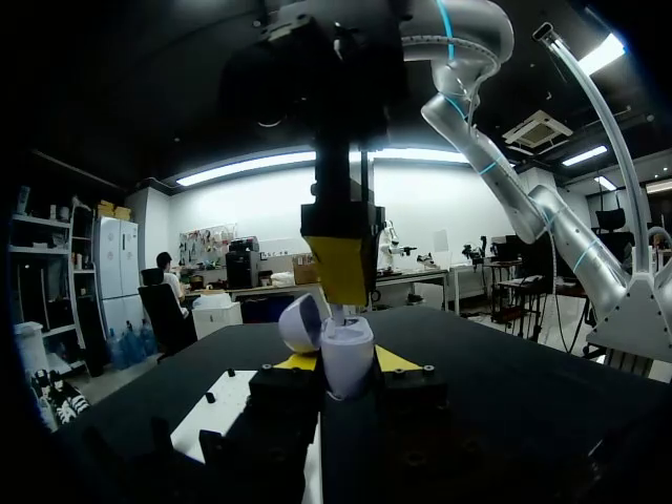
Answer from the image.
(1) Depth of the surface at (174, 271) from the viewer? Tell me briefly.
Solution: From the lens, the surface at (174, 271) is about 2811 mm away.
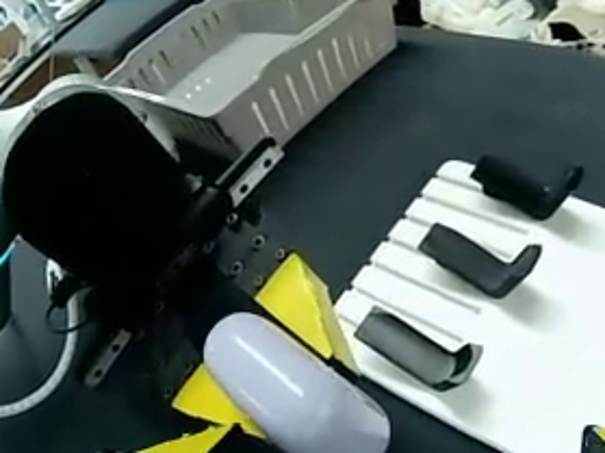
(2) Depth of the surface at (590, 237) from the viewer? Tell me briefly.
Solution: From the lens, the surface at (590, 237) is about 227 mm away.
